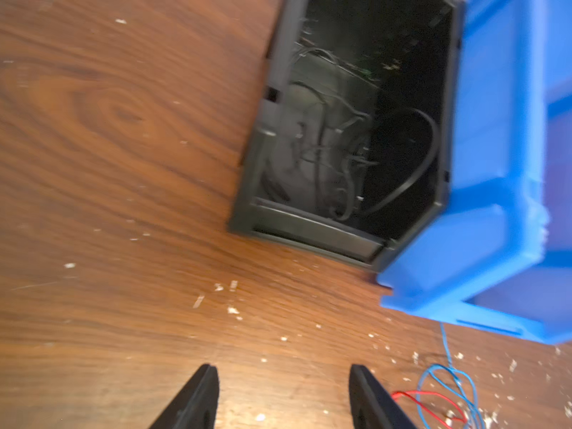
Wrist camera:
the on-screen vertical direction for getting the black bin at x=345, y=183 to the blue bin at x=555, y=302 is down
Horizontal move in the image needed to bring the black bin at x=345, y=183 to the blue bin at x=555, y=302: right.
